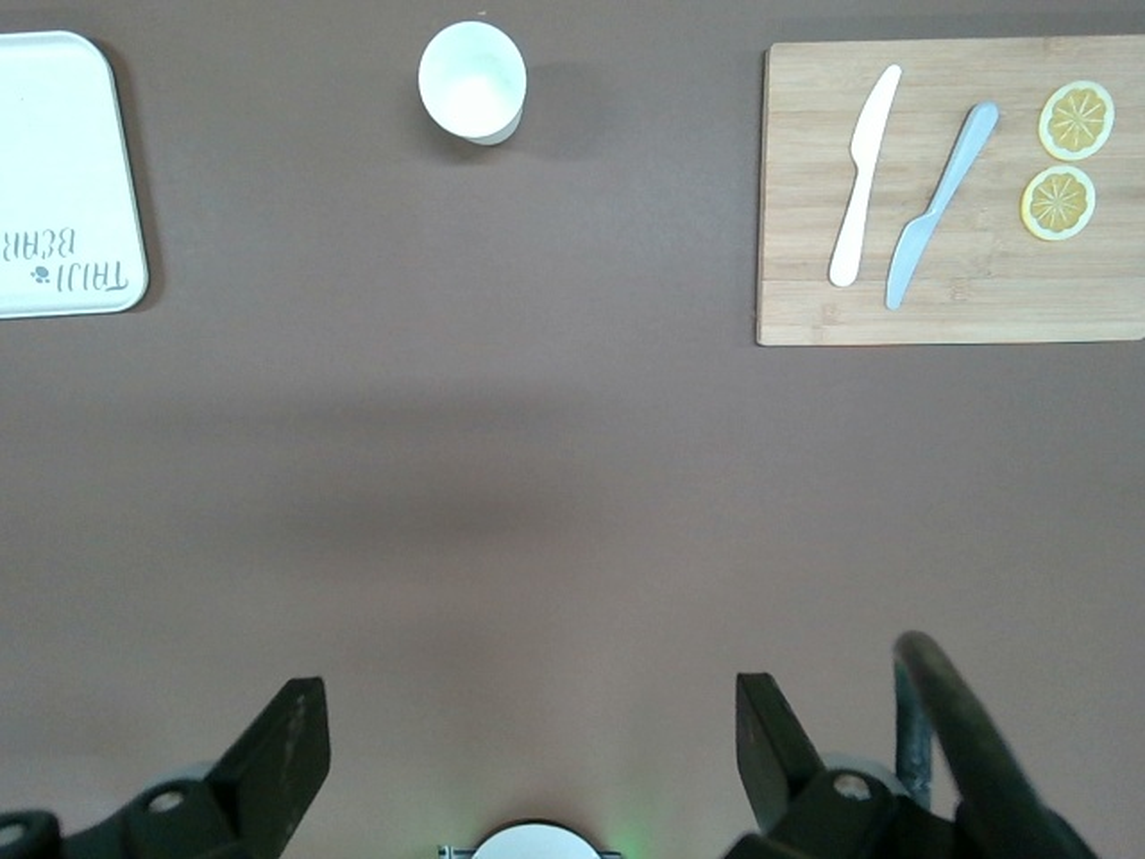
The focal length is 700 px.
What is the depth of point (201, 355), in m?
0.609
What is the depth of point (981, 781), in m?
0.094
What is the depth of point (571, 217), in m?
0.585
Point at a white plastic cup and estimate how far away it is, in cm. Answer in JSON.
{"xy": [471, 72], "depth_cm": 54.7}
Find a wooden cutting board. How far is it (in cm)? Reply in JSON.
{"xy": [992, 285], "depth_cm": 58.0}
